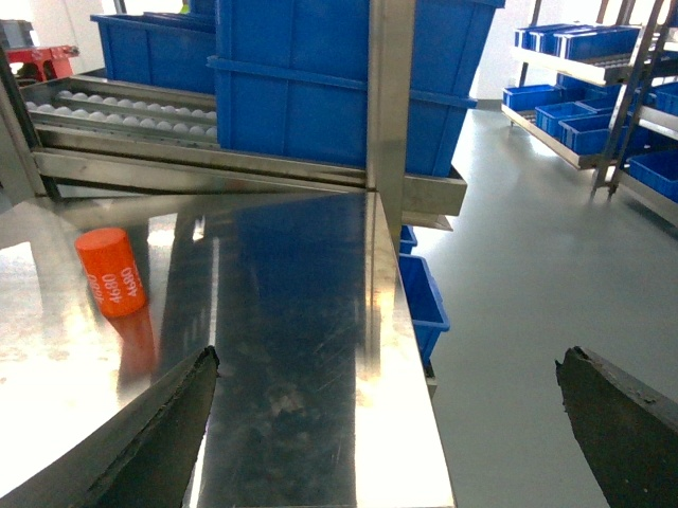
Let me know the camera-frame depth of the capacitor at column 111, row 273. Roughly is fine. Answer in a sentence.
Seen from the camera, the capacitor at column 111, row 273 lies at a depth of 42 cm.

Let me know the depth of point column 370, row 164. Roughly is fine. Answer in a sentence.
Seen from the camera, point column 370, row 164 lies at a depth of 73 cm.

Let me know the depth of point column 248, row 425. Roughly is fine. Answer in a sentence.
Seen from the camera, point column 248, row 425 lies at a depth of 33 cm.

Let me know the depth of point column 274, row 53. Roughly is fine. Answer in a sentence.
Seen from the camera, point column 274, row 53 lies at a depth of 73 cm.

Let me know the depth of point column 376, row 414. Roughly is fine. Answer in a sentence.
Seen from the camera, point column 376, row 414 lies at a depth of 34 cm.

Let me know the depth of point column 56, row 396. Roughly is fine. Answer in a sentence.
Seen from the camera, point column 56, row 396 lies at a depth of 35 cm.

